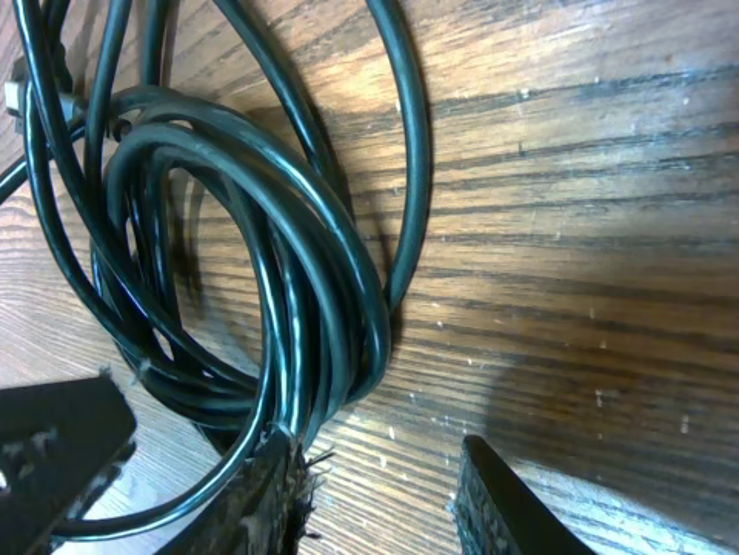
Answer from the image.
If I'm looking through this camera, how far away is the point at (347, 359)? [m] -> 0.10
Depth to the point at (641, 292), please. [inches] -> 3
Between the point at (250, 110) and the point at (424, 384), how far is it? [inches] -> 3
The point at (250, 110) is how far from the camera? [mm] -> 117
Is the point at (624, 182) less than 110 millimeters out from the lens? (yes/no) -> Yes.
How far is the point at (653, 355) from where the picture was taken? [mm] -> 74
